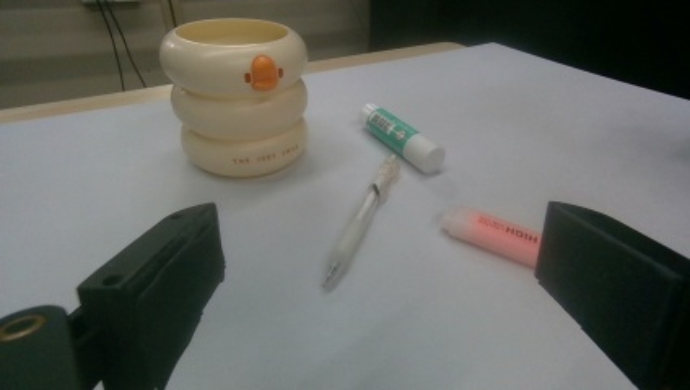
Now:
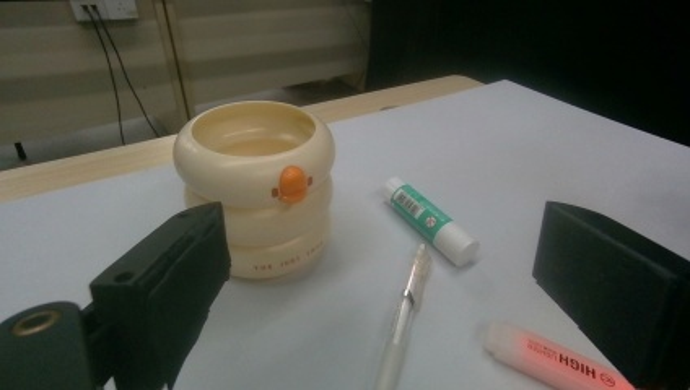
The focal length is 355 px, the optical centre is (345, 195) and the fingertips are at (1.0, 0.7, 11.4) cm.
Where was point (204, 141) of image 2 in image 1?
[186, 37]
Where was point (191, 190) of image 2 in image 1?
[177, 85]
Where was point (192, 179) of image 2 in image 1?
[177, 74]
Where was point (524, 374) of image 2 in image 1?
[473, 245]
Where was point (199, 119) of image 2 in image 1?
[185, 27]
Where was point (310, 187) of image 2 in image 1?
[281, 80]
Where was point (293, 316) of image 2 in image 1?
[267, 204]
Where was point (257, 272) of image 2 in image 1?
[236, 165]
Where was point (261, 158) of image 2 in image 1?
[235, 48]
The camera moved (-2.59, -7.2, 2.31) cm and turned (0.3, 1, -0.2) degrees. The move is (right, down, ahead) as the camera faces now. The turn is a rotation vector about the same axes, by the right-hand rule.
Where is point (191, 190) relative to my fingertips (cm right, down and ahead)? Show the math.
In image 1: (177, 85)
Lens distortion: small
Corrected for the turn = (177, 85) rotated by (-0.3, -1, 0.2) degrees = (170, 86)
Shift in y = 86 − 190 = -104 px
Pixels from centre = 86 − 195 = -109 px
Depth = (focal length × move down − pixels from centre × move ahead) ÷ shift = (355 × (-7.2) − (-109) × 2.31) ÷ (-104) = (-2556 − (-251.79)) ÷ (-104) = -2304.21 ÷ (-104) = 22.2 cm
Right of the camera = (x − centre x) × depth ÷ focal length = (191 − 345) × 22.2 ÷ 355 = -9.6 cm
Down from the camera = (y − centre y) × depth ÷ focal length = (190 − 195) × 22.2 ÷ 355 = -0.3 cm
From the fingertips = (right, down, depth) − fingertips = (-9.6, -0.3, 22.2) − (1.0, 0.7, 11.4) = (-10.6, -1.0, 10.8) cm
Would the fingertips close on that exact spot? no
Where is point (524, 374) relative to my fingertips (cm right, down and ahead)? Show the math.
In image 1: (473, 245)
Lens distortion: small
Corrected for the turn = (473, 245) rotated by (-0.3, -1, 0.2) degrees = (466, 247)
Shift in y = 247 − 374 = -127 px
Pixels from centre = 247 − 195 = 52 px
Depth = (focal length × move down − pixels from centre × move ahead) ÷ shift = (355 × (-7.2) − 52 × 2.31) ÷ (-127) = (-2556 − 120.12) ÷ (-127) = -2676.12 ÷ (-127) = 21.1 cm
Right of the camera ≈ 10.8 cm
Down from the camera ≈ 10.8 cm
From the fingertips = (right, down, depth) − fingertips = (10.8, 10.8, 21.1) − (1.0, 0.7, 11.4) = (9.8, 10.1, 9.7) cm
Would the fingertips close on that exact spot? no
